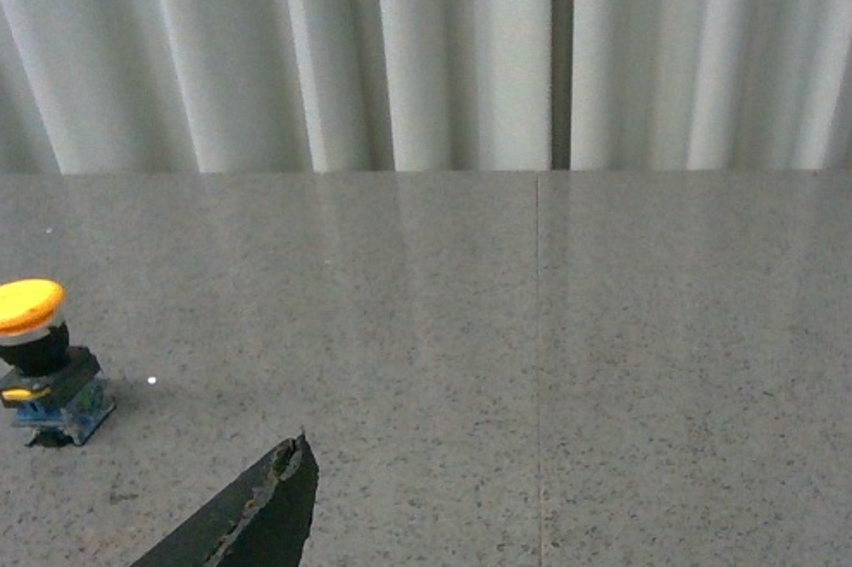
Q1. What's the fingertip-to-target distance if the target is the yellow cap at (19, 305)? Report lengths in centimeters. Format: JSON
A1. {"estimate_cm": 31.9}

